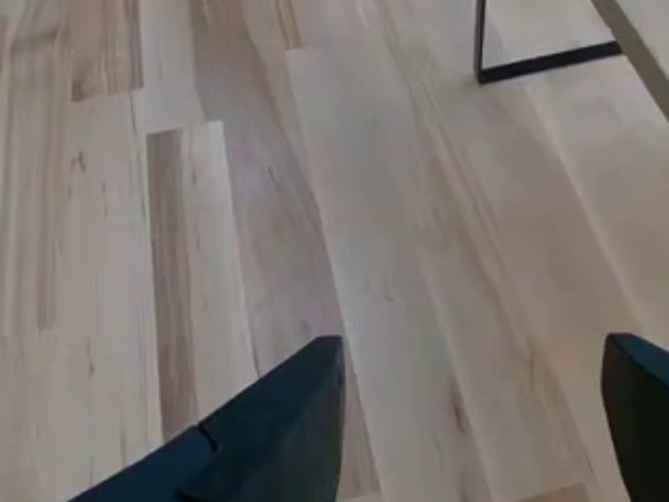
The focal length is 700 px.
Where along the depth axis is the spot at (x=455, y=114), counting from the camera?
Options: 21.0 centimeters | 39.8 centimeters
39.8 centimeters

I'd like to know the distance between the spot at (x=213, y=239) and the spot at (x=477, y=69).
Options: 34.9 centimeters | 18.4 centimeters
18.4 centimeters

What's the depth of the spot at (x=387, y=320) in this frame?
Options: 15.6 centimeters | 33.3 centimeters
33.3 centimeters

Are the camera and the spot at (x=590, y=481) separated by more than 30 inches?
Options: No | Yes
No

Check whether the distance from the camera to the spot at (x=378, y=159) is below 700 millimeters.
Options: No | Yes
Yes

